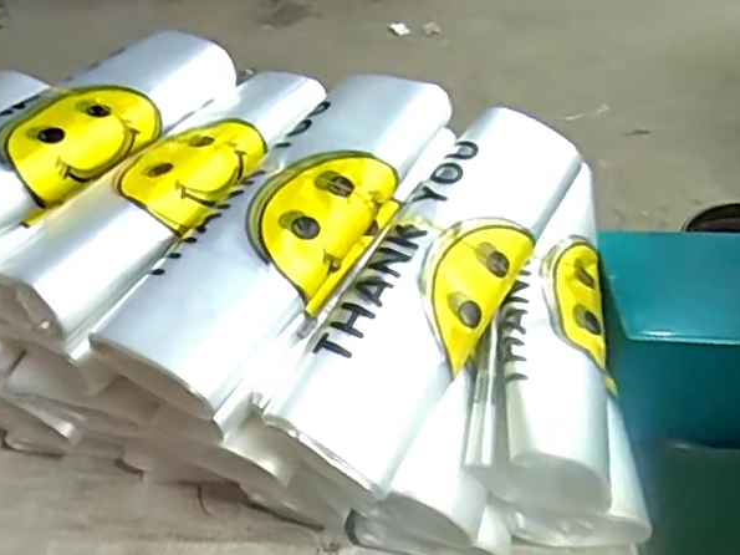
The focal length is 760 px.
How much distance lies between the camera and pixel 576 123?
2.149 metres

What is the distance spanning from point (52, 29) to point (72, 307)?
226.6cm

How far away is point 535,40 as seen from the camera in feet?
7.925

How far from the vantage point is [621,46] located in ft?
7.955

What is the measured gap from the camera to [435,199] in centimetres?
51.5

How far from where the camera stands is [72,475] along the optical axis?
1.690ft

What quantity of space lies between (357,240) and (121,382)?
0.578ft

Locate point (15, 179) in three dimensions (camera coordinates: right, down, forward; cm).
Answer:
(-23.7, -6.5, 49.2)

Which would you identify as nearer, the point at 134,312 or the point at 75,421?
the point at 134,312

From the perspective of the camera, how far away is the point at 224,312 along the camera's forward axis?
42.2 cm

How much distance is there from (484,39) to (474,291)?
2.134 m

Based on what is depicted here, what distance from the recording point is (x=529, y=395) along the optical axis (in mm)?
462

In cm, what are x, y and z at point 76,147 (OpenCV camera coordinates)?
(-20.4, -9.0, 51.4)

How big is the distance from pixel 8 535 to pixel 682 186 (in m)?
1.819

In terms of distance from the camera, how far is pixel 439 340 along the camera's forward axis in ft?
1.528

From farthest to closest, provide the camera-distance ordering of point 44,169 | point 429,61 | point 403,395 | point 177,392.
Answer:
1. point 429,61
2. point 44,169
3. point 403,395
4. point 177,392

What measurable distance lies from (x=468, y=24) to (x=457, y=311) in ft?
7.255

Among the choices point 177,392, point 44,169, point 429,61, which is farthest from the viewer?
point 429,61

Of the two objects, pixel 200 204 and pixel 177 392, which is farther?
pixel 200 204

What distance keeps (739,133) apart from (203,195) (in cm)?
202.0

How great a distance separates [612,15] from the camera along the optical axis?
2.520 meters

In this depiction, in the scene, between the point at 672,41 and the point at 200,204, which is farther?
the point at 672,41

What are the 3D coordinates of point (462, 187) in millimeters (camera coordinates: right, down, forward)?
(63, -62, 526)
